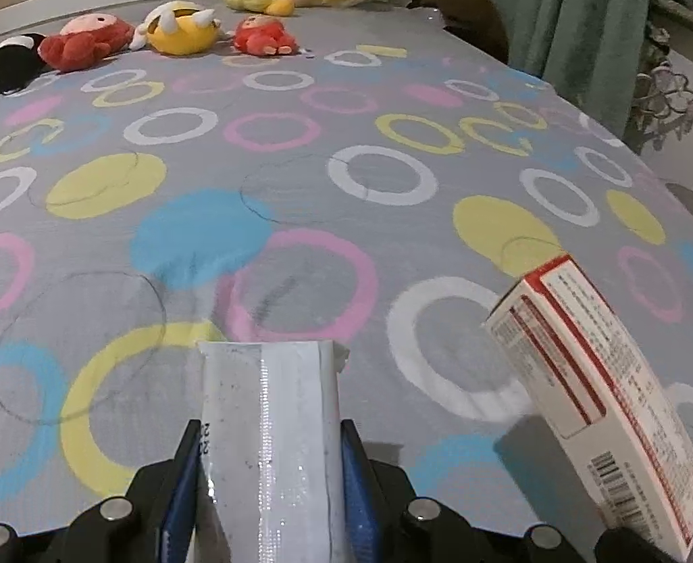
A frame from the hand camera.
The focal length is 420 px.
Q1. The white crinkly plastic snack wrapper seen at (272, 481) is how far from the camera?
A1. 9.2 cm

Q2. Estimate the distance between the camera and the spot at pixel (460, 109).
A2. 56.6 cm

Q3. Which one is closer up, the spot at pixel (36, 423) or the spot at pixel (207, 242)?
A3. the spot at pixel (36, 423)

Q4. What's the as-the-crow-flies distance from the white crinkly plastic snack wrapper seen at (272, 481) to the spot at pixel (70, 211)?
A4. 29.8 cm

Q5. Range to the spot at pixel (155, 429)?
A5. 17.4 cm

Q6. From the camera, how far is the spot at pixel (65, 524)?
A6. 12.8 cm

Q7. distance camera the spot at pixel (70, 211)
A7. 28.0 cm

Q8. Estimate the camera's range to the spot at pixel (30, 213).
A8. 27.5 cm

